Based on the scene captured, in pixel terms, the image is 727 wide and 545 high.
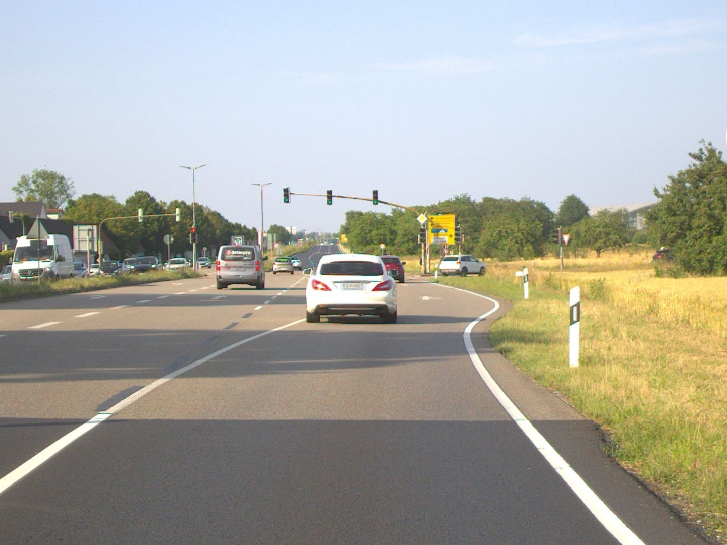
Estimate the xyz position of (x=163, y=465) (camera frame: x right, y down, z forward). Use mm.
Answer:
(-1420, 1361, 12276)

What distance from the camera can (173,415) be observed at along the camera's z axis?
15826 mm

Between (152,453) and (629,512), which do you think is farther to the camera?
(152,453)

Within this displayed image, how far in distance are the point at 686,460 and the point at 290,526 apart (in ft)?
12.5

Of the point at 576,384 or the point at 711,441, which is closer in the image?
the point at 711,441

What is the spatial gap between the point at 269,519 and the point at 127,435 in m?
4.43

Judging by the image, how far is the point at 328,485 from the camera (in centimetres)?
1112

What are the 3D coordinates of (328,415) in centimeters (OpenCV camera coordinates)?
(-32, 130, 1573)

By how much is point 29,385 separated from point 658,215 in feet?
180

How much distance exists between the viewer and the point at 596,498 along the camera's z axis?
10655 millimetres

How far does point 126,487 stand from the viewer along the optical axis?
11100 mm

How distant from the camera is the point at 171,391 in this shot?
18.3 metres

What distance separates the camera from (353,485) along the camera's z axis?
435 inches

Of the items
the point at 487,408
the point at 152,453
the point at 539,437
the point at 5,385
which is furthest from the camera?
the point at 5,385

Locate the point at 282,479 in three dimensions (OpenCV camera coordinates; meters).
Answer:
(-0.53, 1.35, 11.37)

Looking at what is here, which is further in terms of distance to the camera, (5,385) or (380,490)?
(5,385)

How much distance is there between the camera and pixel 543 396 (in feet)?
59.5

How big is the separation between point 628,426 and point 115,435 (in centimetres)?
430

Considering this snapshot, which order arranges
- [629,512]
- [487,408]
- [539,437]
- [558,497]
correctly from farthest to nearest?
[487,408] > [539,437] > [558,497] > [629,512]

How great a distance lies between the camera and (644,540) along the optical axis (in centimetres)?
925

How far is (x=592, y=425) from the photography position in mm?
14850

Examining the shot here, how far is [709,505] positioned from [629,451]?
288 cm

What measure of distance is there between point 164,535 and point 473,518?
5.84ft
